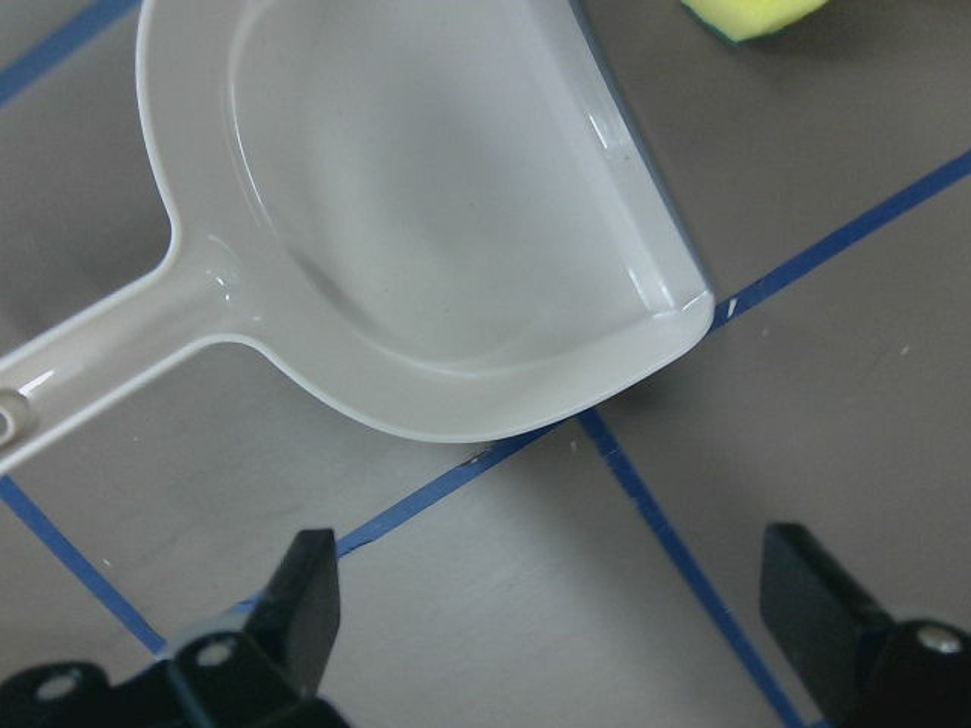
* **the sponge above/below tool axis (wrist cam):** 0.144 meters up.
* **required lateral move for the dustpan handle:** Left.
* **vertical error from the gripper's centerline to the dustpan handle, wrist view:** 0.021 meters up.
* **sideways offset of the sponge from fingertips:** 0.076 meters to the right.
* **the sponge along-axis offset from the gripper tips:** 0.153 meters.
